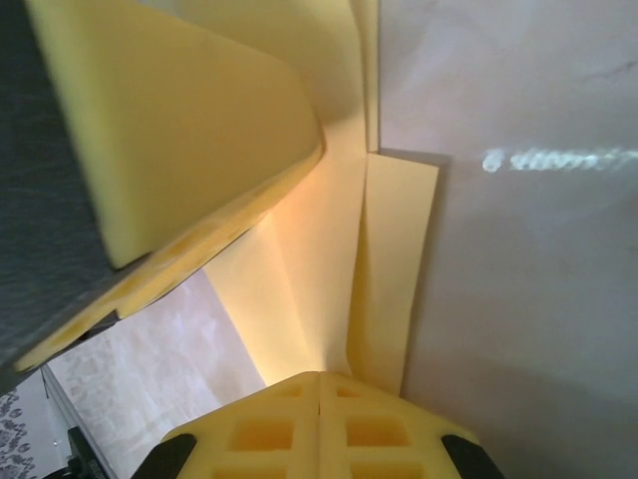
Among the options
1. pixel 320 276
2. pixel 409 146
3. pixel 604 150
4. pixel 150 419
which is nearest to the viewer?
pixel 604 150

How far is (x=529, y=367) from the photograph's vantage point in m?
0.063

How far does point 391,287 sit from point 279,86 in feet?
0.144

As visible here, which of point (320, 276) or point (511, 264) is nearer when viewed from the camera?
point (511, 264)

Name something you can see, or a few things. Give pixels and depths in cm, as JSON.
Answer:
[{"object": "paper", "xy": [310, 278], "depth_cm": 9.6}]

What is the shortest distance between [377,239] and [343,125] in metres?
0.025

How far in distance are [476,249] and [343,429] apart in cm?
3.7

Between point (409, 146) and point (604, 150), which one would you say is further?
point (409, 146)

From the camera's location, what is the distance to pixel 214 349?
0.467 ft

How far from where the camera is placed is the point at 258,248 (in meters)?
0.109

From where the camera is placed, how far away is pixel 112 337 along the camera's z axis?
241 mm

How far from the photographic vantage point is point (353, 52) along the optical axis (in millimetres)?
76

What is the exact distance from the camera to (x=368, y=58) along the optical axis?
2.92 inches

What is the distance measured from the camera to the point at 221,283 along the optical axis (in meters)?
0.127

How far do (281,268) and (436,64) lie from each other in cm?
6.0

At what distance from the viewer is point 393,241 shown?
78 millimetres

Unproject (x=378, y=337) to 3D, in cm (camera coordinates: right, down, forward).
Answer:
(1.3, 2.0, 8.5)

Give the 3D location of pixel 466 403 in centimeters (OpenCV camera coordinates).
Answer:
(2.7, 3.0, 7.2)
